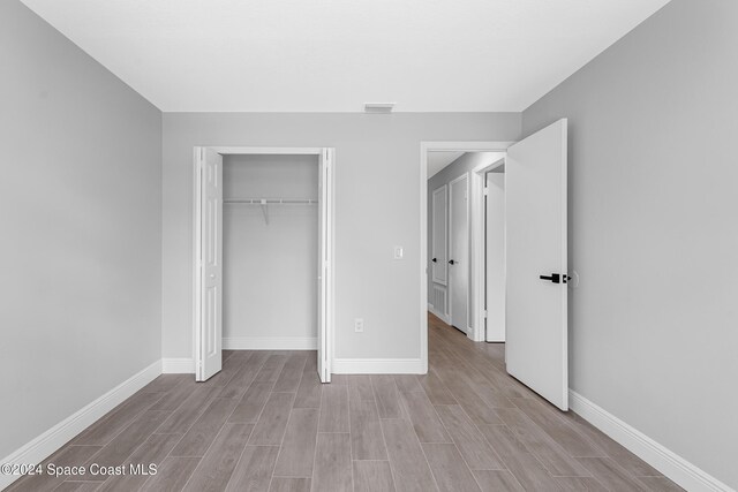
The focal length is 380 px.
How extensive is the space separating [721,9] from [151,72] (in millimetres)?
3453

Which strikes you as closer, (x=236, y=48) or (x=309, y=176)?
(x=236, y=48)

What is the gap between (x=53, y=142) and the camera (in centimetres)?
227

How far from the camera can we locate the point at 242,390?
3.21 metres

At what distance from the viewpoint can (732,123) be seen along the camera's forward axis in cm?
172

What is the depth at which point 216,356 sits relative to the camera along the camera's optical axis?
11.9 feet

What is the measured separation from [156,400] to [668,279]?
140 inches

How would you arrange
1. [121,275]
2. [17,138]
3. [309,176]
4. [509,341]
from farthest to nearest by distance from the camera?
[309,176]
[509,341]
[121,275]
[17,138]

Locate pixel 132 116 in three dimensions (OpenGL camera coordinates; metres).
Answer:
(-1.95, 1.07, -3.16)

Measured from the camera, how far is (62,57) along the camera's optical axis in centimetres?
237

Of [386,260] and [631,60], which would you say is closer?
[631,60]

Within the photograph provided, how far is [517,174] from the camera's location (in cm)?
345

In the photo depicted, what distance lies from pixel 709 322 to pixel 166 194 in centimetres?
409

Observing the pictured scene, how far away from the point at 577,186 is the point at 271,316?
10.9ft

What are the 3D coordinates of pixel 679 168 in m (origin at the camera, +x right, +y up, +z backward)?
(1.61, 0.40, -1.99)

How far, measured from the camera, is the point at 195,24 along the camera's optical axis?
223 cm

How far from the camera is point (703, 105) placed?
185 cm

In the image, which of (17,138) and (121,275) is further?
(121,275)

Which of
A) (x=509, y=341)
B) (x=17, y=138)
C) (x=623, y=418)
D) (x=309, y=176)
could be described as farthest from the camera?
(x=309, y=176)

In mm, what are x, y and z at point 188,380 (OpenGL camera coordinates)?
(-1623, -1213, -3441)

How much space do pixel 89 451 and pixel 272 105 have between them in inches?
114

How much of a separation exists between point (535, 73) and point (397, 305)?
2.28 metres

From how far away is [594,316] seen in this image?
104 inches
